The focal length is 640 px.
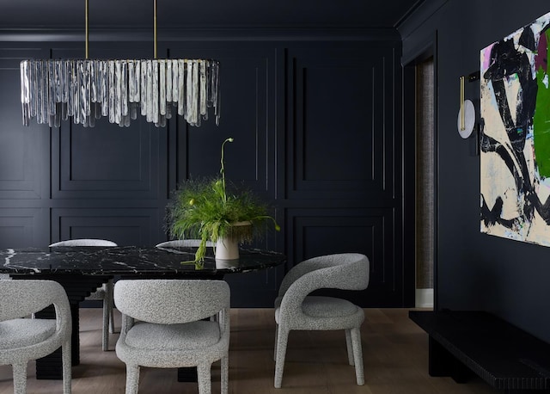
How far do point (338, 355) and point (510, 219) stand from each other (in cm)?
154

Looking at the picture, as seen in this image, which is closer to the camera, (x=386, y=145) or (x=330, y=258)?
(x=330, y=258)

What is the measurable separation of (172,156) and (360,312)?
2.64 meters

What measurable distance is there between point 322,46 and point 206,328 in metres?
3.32

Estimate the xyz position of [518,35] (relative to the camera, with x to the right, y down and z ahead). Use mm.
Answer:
(1179, -780, 3082)

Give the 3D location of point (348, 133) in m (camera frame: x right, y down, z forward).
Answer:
(0.65, -0.56, 5.66)

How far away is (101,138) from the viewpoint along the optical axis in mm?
5629

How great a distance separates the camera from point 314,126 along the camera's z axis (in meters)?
5.65

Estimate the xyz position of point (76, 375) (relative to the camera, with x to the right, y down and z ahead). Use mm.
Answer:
(-1156, 1036, 3699)

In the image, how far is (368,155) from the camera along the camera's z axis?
567 centimetres

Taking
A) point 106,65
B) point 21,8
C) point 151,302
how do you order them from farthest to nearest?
point 21,8, point 106,65, point 151,302

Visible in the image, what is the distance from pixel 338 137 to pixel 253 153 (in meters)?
0.76

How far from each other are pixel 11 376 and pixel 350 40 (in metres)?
3.81

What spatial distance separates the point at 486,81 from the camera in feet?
11.4

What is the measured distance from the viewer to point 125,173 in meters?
5.64

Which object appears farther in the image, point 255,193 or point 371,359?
point 255,193

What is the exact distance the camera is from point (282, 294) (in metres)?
3.94

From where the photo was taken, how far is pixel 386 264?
18.7 ft

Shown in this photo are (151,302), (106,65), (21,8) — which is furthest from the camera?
(21,8)

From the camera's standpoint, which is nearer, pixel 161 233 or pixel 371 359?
pixel 371 359

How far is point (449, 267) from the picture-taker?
13.8ft

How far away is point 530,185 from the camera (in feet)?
9.68

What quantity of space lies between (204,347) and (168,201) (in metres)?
2.96
